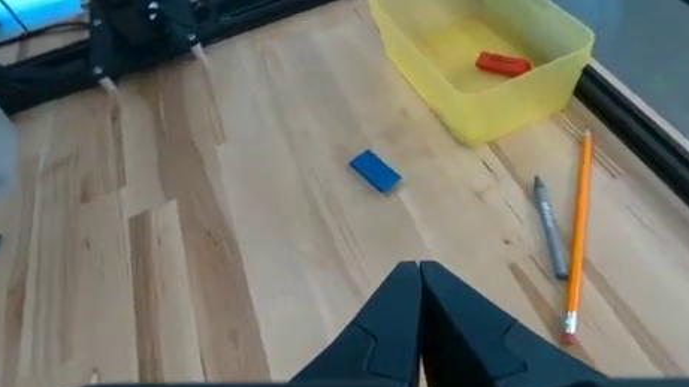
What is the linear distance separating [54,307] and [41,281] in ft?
0.110

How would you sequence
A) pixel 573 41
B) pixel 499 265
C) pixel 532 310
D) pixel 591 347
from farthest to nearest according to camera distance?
pixel 573 41, pixel 499 265, pixel 532 310, pixel 591 347

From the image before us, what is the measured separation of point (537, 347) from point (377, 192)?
1.113 ft

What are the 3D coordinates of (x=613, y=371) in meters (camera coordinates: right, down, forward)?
(0.164, 0.108, 0.281)

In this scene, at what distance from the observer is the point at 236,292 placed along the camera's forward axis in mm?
372

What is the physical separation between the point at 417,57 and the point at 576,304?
232 mm

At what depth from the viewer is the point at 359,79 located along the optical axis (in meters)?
0.498

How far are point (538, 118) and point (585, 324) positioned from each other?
0.190m

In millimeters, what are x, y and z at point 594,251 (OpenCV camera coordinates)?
(177, 41, 331)

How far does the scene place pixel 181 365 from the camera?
13.53 inches

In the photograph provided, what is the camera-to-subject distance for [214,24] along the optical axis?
583 millimetres

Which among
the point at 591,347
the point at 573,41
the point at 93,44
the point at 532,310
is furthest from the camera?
the point at 93,44

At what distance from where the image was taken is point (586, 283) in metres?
0.319

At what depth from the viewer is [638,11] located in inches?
71.38

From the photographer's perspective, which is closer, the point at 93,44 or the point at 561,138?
the point at 561,138

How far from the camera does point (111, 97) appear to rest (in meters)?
0.561

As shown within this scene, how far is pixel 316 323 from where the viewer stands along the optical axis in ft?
1.121

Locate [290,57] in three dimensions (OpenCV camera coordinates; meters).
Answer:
(-0.058, -0.151, 0.544)

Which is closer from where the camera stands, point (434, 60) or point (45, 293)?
point (45, 293)

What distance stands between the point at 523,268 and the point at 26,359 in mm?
372

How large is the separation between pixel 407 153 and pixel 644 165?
191mm

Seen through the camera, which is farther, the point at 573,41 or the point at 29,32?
the point at 29,32

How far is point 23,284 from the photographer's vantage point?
1.367ft
